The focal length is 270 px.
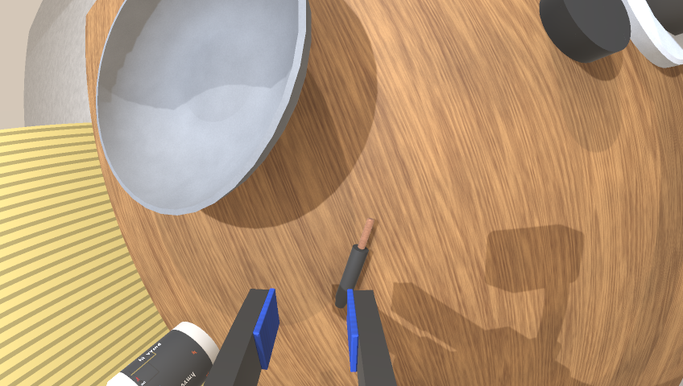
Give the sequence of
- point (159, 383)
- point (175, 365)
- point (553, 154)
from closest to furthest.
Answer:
point (553, 154)
point (159, 383)
point (175, 365)

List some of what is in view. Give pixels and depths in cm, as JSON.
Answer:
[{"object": "cylinder", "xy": [584, 29], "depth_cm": 7.4}, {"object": "bowl", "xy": [197, 94], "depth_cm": 15.3}, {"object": "plug", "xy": [353, 266], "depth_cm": 14.4}]

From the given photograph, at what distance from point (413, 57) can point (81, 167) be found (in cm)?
65.5

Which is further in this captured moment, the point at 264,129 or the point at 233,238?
the point at 233,238

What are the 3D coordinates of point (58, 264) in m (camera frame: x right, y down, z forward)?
(-0.523, 0.133, 0.291)

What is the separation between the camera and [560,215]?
119 millimetres

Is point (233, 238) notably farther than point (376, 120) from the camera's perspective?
Yes

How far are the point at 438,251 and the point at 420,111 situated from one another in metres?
0.076

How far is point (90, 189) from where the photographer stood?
406mm

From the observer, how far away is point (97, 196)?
1.381ft

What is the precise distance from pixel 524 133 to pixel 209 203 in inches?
6.22

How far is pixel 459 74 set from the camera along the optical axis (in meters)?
0.121

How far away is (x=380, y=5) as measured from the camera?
122mm

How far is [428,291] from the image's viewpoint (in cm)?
14.7

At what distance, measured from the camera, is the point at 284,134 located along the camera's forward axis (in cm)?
14.9

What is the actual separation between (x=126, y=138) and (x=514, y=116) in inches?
9.31

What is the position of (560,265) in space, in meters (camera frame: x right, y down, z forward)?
(0.134, 0.045, 0.124)

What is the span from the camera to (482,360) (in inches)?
5.78
